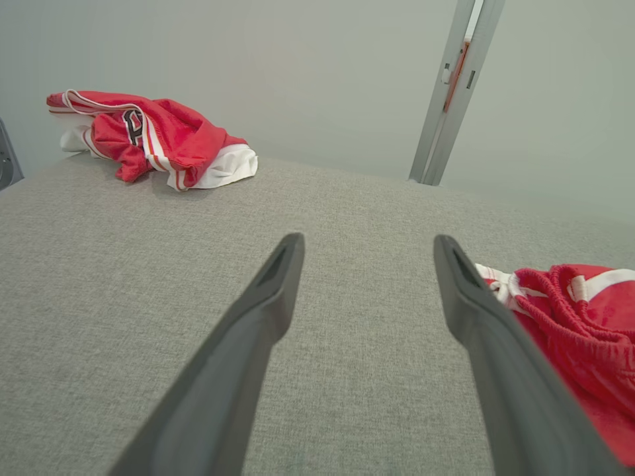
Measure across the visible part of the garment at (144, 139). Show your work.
Physical size ≈ 20.4 cm
Edges: (73, 128), (256, 158)
Size in pixels = √((256 − 73)² + (158 − 128)²) = 185 px
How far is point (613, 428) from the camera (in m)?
0.174
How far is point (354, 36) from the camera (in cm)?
62.3
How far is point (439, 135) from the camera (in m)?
0.723
